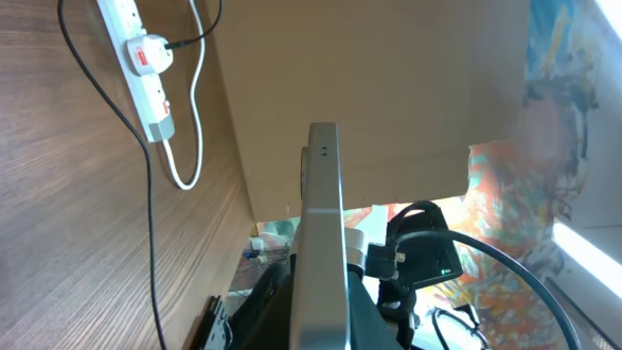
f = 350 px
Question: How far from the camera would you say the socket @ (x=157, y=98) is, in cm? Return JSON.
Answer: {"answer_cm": 51.1}

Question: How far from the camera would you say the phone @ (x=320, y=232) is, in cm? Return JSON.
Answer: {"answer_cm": 8.0}

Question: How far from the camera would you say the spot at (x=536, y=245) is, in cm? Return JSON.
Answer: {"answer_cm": 283.8}

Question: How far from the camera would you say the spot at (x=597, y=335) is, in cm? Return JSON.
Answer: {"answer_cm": 259.6}

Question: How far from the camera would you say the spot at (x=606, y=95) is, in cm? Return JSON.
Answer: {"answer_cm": 235.1}

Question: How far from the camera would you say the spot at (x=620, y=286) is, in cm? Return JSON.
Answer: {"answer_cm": 192.8}

